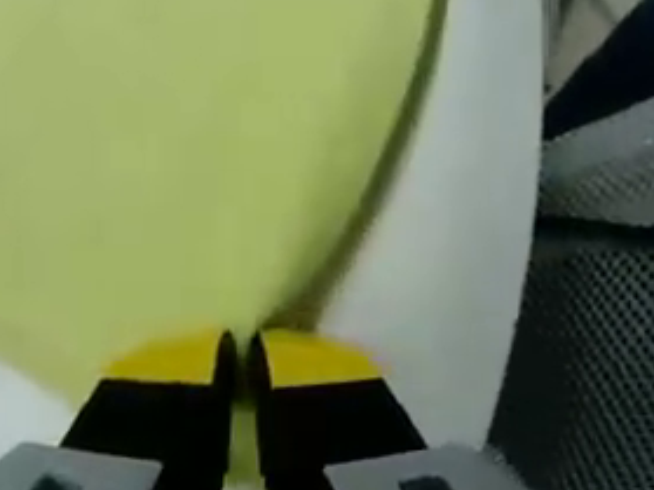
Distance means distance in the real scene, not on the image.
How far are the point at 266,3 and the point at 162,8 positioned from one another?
1.62 inches

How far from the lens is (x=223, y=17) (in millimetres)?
171

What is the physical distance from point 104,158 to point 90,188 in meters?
0.012

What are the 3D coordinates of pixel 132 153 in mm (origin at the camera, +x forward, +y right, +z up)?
(155, -65, 29)

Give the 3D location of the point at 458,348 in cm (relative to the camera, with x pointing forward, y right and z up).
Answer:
(15.9, 4.4, -3.5)

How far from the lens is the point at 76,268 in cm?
14.5

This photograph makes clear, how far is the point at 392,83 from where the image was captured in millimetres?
172

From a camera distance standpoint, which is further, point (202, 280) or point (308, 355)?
point (202, 280)

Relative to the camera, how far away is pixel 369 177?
166mm

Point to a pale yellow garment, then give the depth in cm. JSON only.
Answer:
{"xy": [148, 15], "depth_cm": 16.8}

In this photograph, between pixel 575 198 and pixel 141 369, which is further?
pixel 575 198

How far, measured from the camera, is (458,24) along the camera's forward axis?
0.189m

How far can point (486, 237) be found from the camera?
0.556 feet

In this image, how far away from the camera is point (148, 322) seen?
14.3cm

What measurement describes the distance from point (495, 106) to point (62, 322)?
17.3 cm

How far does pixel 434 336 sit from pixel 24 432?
13.8cm

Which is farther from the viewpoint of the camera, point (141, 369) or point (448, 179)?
point (448, 179)

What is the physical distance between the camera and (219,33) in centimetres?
16.9
